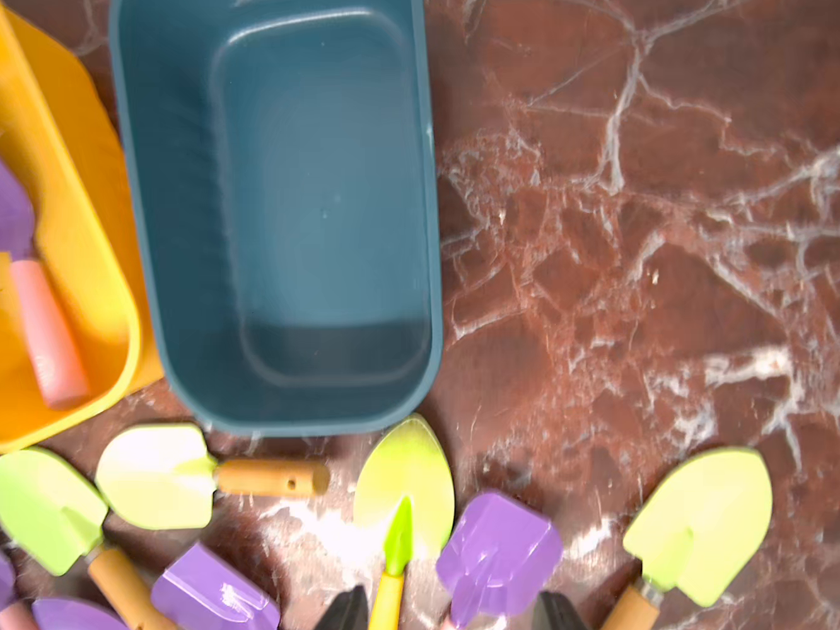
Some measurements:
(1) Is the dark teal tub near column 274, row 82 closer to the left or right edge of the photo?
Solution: Left.
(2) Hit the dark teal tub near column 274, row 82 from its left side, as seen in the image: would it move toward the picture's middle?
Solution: Yes.
